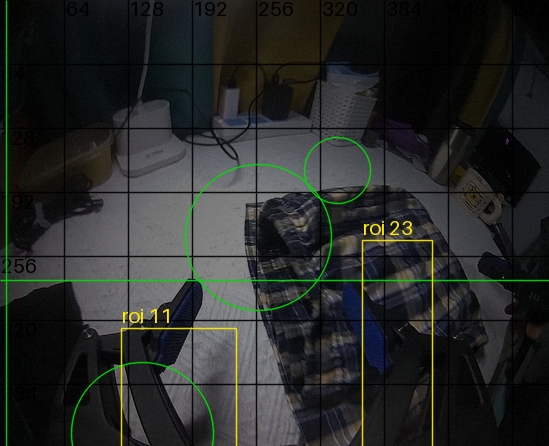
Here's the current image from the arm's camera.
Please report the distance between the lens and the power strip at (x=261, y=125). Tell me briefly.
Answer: I'd estimate 33 centimetres.
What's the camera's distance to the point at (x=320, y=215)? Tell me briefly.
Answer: It's 14 centimetres away.
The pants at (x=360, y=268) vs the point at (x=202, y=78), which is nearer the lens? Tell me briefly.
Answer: Pretty sure it's the pants at (x=360, y=268).
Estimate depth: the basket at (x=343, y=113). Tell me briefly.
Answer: 33 centimetres, roughly.
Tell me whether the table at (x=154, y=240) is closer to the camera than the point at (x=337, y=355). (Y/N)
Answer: N.
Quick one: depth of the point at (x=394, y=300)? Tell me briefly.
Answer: Estimated at 13 centimetres.
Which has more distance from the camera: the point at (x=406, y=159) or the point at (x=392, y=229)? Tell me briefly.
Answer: the point at (x=406, y=159)
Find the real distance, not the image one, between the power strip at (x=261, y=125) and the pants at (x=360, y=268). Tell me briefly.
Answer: approx 30 centimetres
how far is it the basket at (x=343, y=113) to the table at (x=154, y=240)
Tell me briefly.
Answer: I get 36 centimetres.
